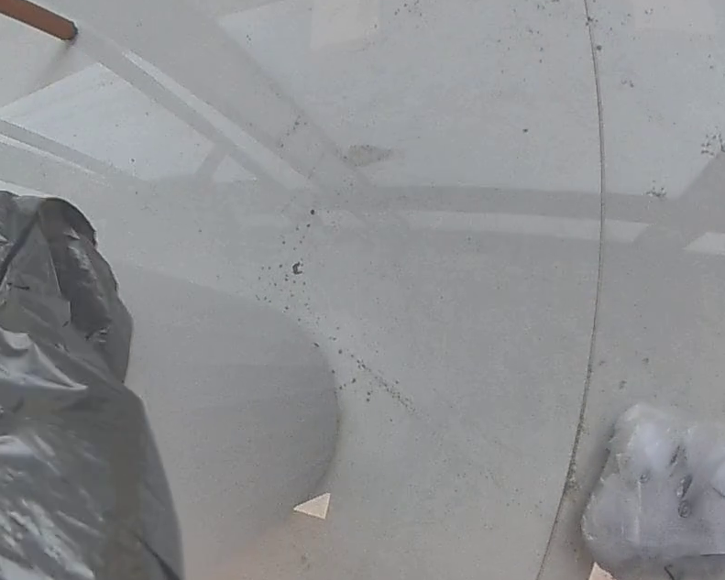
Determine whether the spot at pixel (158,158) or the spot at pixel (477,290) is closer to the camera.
the spot at pixel (477,290)
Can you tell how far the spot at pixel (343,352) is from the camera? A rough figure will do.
0.36 meters
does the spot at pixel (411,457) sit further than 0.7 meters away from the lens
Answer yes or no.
no
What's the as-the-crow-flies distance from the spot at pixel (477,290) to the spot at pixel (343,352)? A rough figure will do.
0.10 meters
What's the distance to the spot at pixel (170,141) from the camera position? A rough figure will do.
0.43 meters
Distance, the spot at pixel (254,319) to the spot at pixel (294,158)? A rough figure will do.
0.14 meters
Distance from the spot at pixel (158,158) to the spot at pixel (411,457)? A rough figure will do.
0.35 meters
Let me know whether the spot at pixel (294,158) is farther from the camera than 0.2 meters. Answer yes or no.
yes
